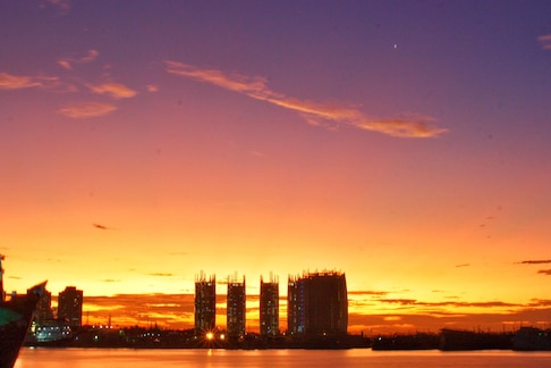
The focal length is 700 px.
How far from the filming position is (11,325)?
69.4m

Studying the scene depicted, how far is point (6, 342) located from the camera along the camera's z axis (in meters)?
69.0

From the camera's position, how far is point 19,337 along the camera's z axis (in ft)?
236

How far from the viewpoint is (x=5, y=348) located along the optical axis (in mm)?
68595

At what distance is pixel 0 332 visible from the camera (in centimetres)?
6822

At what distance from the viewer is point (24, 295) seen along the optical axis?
71508mm
